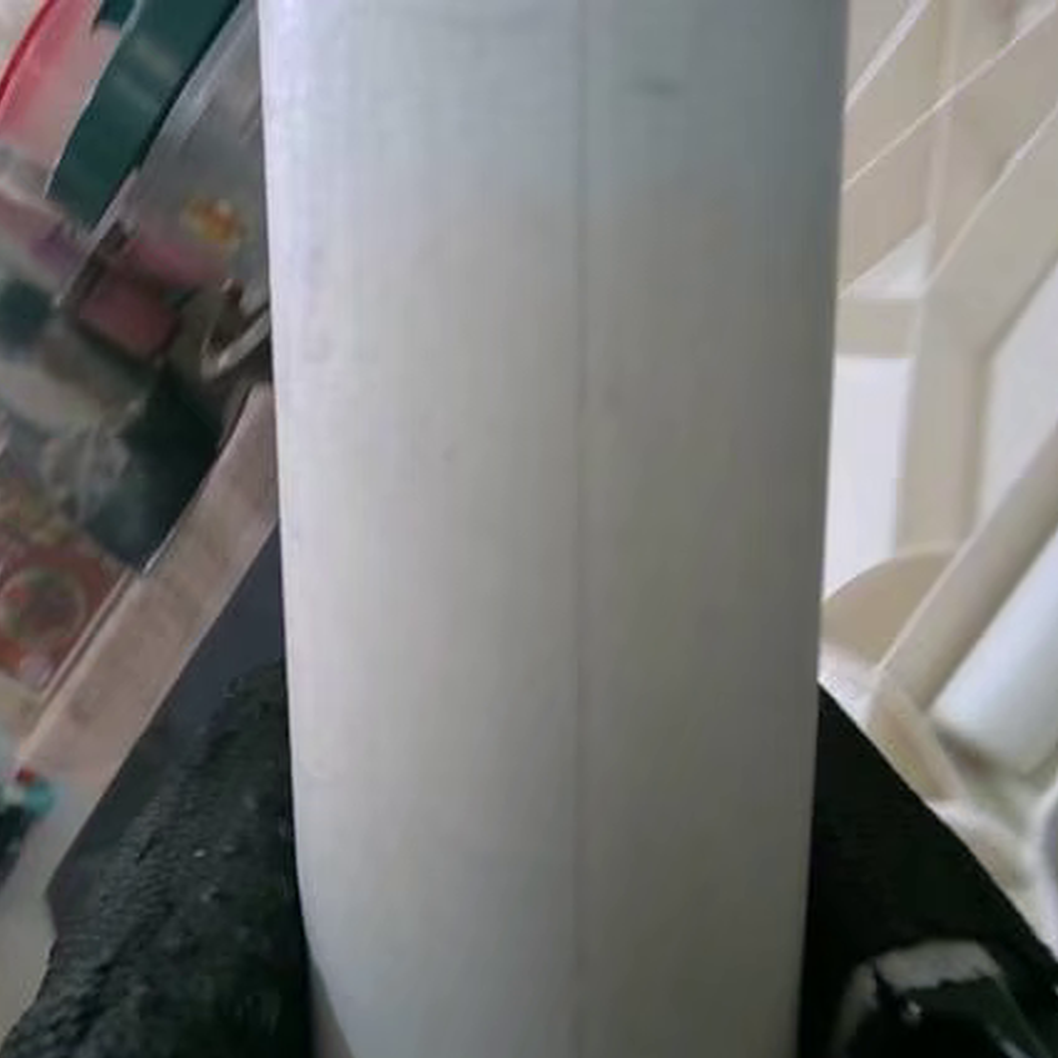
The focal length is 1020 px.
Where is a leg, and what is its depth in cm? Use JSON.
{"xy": [546, 623], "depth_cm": 5.5}
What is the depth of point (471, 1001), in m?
0.056
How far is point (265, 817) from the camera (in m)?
0.065
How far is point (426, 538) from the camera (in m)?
0.056
